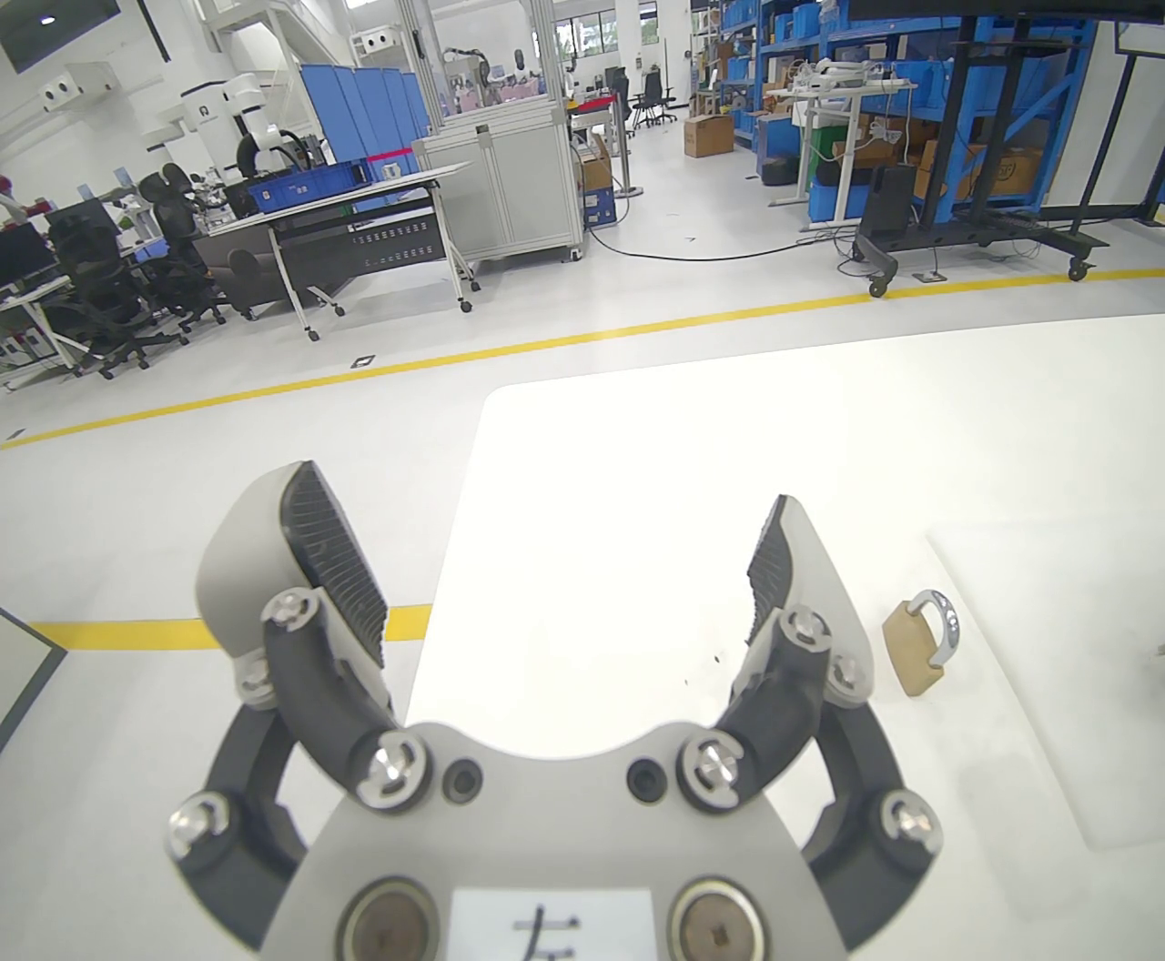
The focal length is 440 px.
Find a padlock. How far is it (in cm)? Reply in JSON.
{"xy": [912, 649], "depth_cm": 23.8}
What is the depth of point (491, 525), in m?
0.385
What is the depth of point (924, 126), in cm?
200.1
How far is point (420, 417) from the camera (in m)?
1.878
